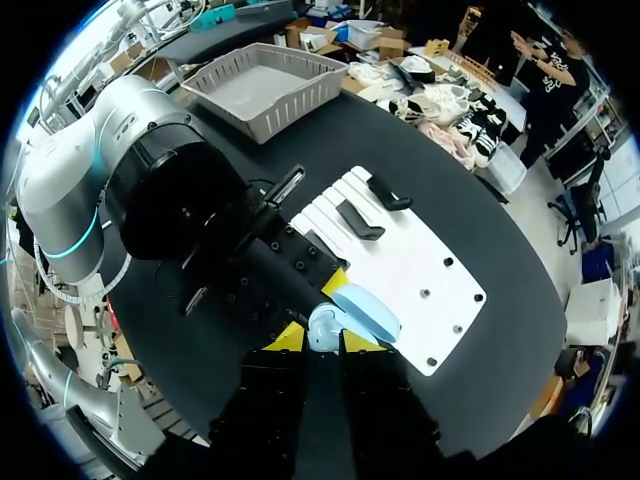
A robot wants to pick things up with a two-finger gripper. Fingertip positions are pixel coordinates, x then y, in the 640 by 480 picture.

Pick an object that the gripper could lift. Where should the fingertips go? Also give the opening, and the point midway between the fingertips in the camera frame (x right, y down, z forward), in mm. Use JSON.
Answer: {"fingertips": [[345, 236], [366, 216]], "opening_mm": 42, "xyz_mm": [42, -33, 275]}

